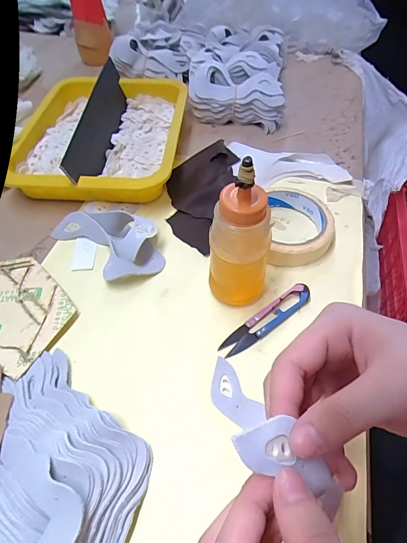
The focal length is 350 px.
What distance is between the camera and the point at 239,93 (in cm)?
49.6

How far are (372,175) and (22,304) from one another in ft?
2.244

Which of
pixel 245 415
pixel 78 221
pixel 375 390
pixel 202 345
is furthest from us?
pixel 78 221

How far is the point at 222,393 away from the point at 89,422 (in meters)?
0.100

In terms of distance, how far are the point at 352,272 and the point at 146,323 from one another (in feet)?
0.698

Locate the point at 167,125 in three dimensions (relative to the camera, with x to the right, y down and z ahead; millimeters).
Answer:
(-50, -199, 484)

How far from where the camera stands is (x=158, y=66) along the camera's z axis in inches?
22.25

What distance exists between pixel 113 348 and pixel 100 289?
2.49 inches

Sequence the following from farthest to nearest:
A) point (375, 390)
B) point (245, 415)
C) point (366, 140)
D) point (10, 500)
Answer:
point (366, 140) → point (245, 415) → point (10, 500) → point (375, 390)

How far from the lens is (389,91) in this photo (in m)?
0.687

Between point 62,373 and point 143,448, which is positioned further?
point 62,373

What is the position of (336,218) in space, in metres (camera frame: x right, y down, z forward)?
(0.150, -0.059, 0.398)

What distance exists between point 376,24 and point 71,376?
2.791 feet

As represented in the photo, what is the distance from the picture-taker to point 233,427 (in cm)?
26.4

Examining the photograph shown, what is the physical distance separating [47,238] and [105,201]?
0.076 metres

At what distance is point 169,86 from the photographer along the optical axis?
0.517 m

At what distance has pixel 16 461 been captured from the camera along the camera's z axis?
9.29 inches

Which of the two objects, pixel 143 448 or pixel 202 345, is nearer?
pixel 143 448

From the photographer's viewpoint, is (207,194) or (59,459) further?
(207,194)

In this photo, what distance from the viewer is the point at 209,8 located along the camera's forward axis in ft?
2.300

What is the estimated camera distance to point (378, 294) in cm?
62.1

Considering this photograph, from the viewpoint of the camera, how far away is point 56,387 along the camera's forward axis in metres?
0.273

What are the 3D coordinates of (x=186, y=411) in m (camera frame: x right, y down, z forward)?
(-0.013, 0.109, 0.275)
